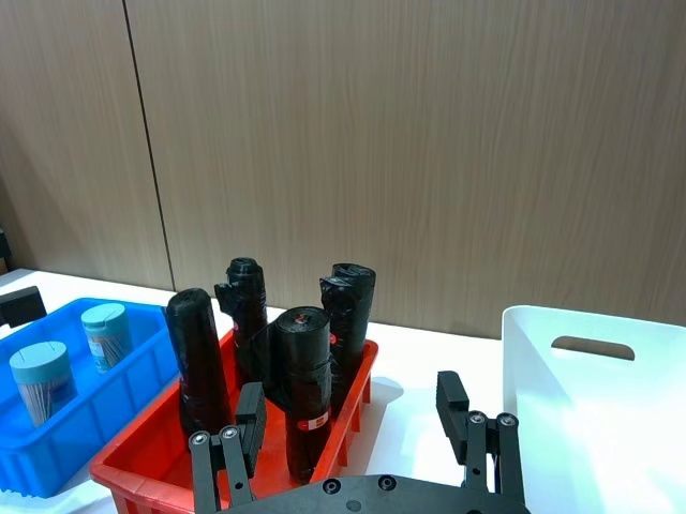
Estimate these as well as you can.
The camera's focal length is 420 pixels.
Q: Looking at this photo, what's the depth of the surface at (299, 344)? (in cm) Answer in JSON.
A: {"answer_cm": 32.3}
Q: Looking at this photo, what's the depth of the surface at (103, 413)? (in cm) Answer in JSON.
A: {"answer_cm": 41.9}
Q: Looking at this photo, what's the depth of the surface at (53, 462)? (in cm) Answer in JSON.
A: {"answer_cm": 36.7}
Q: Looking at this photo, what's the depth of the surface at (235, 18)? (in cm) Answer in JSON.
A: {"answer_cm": 55.7}
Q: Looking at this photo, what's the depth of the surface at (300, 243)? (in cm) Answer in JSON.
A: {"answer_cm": 65.1}
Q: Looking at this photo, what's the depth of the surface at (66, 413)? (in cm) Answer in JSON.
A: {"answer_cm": 37.2}
